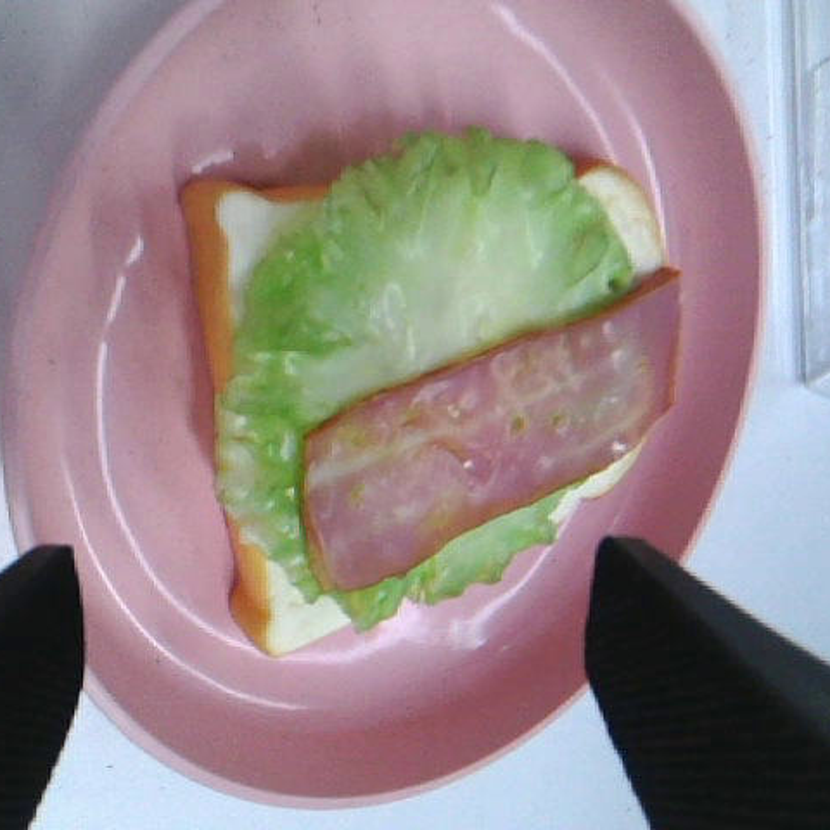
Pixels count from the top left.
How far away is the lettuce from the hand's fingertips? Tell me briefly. Around 8.9 cm, I'd say.
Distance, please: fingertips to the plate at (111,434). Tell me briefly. About 8.5 cm straight-line.
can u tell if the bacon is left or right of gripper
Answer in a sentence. The answer is right.
